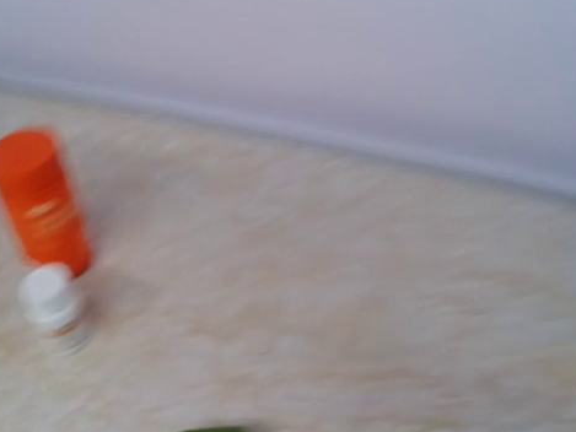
Input: How much depth separates point column 489, row 409 from point column 491, row 220?
Output: approx. 12.0 cm
Input: the depth at point column 19, row 27?
Output: approx. 64.2 cm
Input: Tell me the distance from the viewpoint to point column 516, row 82.
Output: approx. 49.2 cm
Input: From where this photo was taken, how far away is point column 450, row 276?
Output: approx. 45.0 cm
Input: How much more distant than point column 388, row 281 is point column 267, row 61?
Output: approx. 11.8 cm
